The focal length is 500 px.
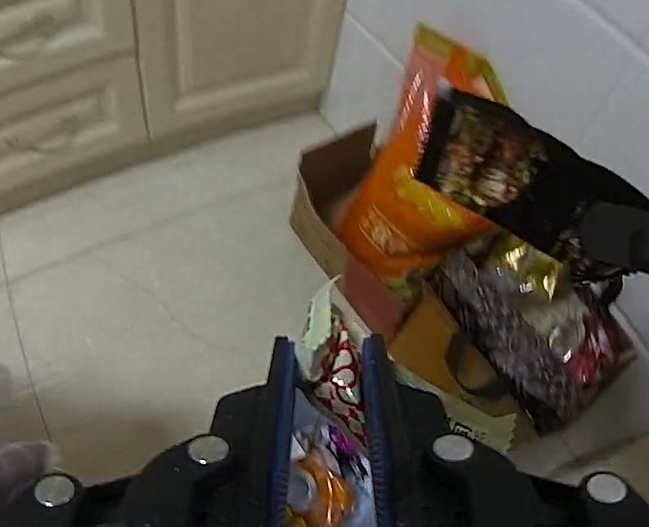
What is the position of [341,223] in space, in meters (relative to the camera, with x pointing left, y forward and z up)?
(-0.029, 0.881, 0.070)

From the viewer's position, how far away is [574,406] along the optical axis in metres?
0.576

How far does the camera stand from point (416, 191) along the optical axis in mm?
747

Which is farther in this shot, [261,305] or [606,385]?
[261,305]

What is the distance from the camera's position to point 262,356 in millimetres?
838

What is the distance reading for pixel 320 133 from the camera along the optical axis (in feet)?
3.676

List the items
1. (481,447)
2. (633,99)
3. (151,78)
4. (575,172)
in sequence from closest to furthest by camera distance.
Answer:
(481,447) < (575,172) < (633,99) < (151,78)

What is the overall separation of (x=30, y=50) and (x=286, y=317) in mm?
623

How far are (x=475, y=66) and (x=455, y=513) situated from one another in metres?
0.705

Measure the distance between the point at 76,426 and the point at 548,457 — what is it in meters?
0.811

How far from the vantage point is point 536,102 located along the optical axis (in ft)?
2.034

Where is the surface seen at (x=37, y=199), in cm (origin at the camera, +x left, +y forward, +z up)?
(58.0, 89.2, 12.0)

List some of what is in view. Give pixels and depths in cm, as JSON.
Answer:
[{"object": "black wrapper", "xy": [493, 163], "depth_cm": 14.9}]

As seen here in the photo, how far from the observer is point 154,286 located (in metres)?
0.865

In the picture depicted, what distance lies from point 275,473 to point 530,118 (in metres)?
0.681

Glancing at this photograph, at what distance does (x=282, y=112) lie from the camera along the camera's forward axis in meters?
1.077

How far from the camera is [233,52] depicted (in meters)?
0.861

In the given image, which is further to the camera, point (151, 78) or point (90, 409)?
point (151, 78)
